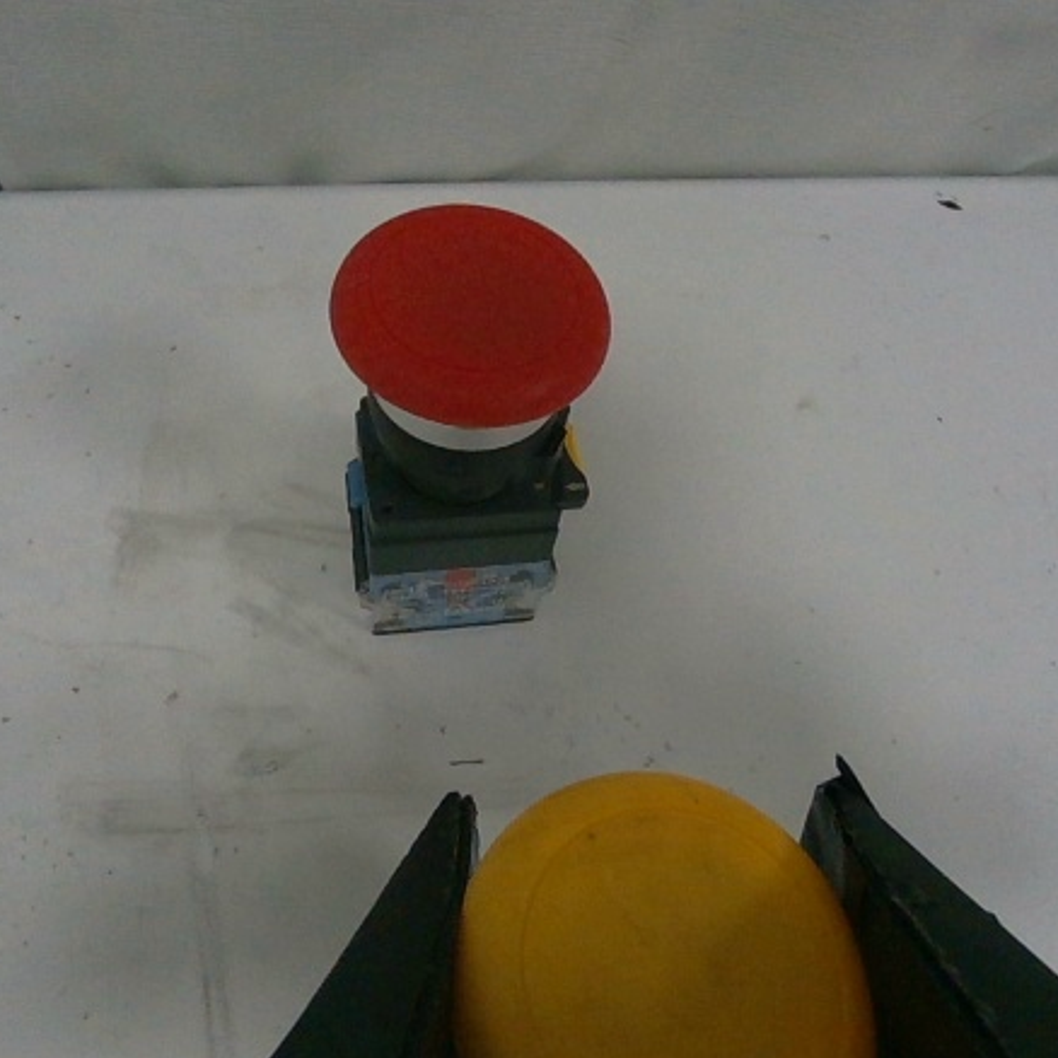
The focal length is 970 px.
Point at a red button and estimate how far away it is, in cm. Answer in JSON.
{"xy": [467, 312], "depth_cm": 13.0}
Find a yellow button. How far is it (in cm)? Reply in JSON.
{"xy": [660, 989], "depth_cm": 7.8}
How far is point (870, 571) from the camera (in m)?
0.209
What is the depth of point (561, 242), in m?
0.137
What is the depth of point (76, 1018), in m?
0.150
